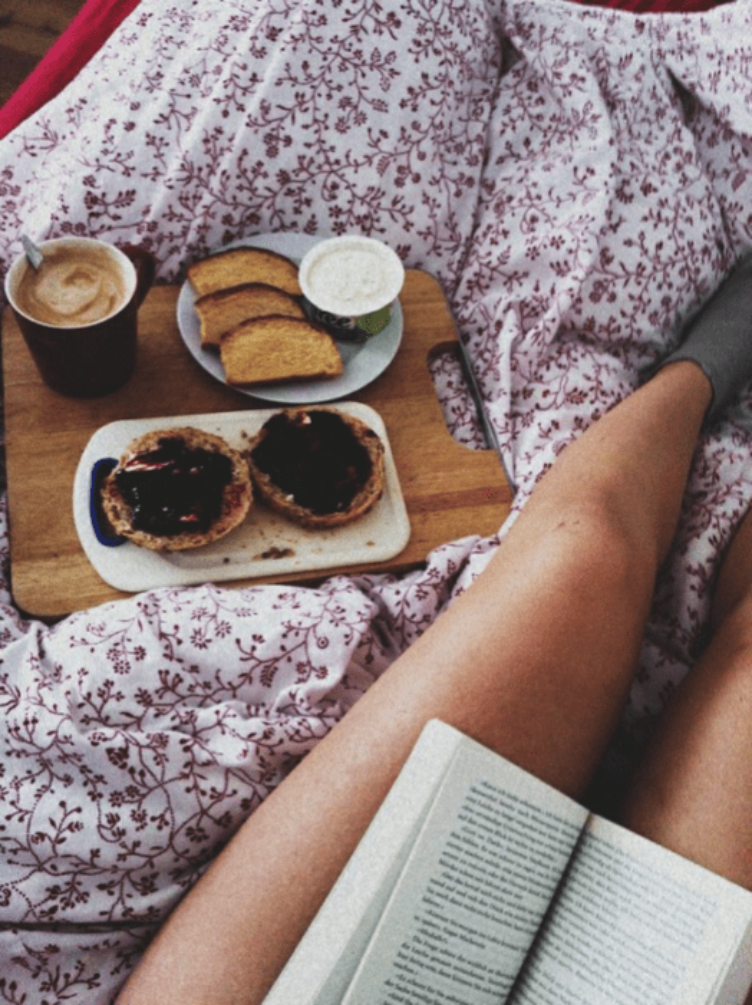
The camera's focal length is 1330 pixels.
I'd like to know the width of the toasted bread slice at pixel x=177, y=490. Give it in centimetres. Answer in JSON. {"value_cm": 9.9}
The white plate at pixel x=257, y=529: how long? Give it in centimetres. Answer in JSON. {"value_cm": 22.8}
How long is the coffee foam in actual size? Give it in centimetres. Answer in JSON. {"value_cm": 7.6}
